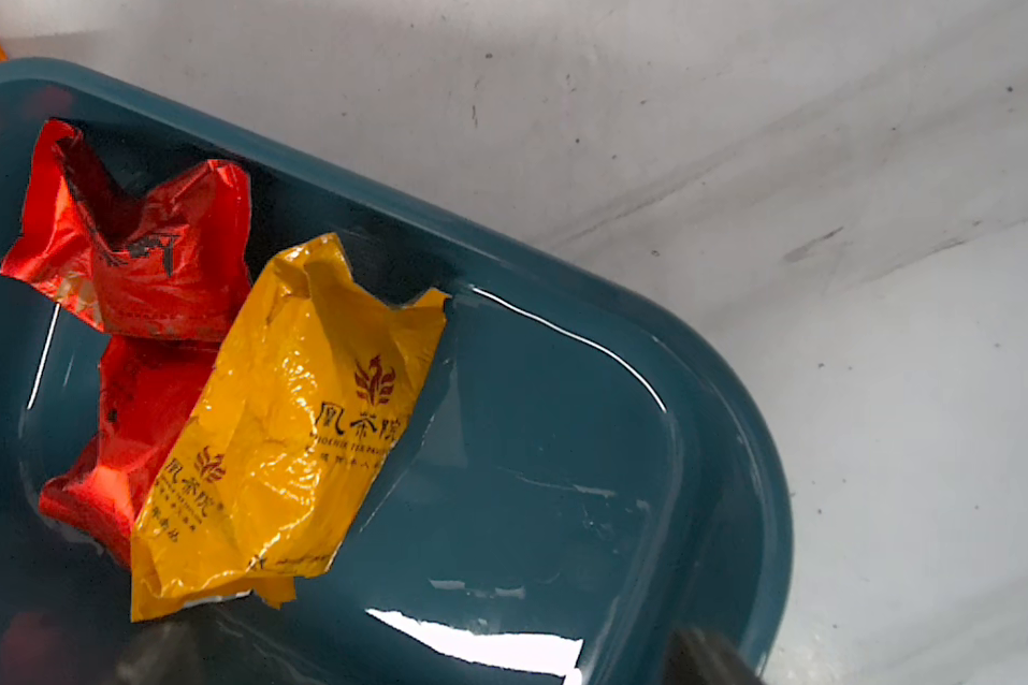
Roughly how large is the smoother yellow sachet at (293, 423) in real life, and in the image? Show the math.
True size ≈ 8.5 cm
Edges: (199, 599), (364, 291)
Apparent size = sqrt((364 - 199)^2 + (599 - 291)^2) = 349 px
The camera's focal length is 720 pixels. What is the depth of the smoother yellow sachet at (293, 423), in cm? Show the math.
Distance = focal length * true size / apparent size = 720 * 8.5 / 349 = 17.5 cm
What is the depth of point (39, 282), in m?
0.23
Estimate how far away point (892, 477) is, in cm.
19.3
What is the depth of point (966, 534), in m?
0.19
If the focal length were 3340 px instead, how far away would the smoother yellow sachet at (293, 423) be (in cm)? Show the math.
Distance = focal length * true size / apparent size = 3340 * 8.5 / 349 = 81.3 cm
